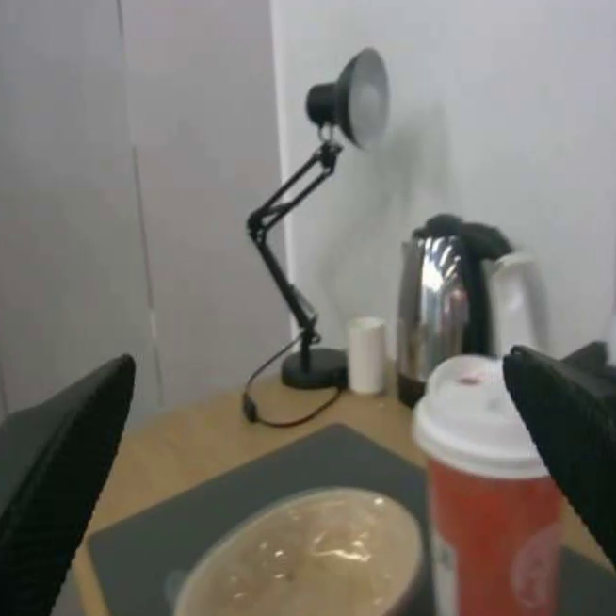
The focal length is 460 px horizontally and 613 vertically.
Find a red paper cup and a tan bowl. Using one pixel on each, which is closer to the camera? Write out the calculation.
Red paper cup: at (494, 501), depth ≈ 23.6 cm
Tan bowl: at (318, 572), depth ≈ 41.3 cm
Compare the depths: 23.6 < 41.3
Closer: red paper cup
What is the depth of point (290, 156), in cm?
127.7
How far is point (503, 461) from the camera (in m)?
0.23
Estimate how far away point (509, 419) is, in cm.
23.6
